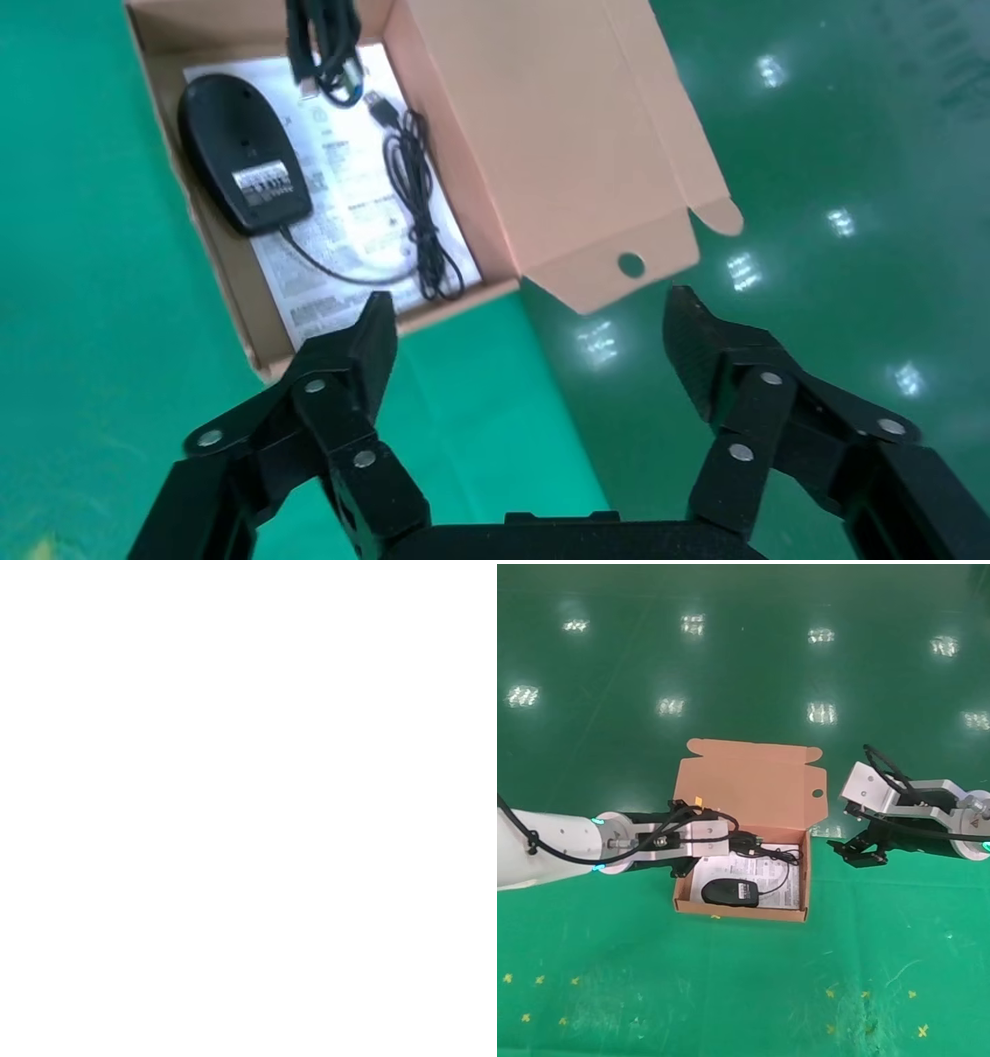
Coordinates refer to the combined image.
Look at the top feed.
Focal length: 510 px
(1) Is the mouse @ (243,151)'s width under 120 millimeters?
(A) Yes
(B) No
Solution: (A)
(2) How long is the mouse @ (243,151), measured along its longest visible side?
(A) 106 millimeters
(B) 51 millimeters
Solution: (A)
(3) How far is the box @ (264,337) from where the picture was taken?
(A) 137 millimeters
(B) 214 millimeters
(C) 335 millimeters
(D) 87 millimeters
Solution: (C)
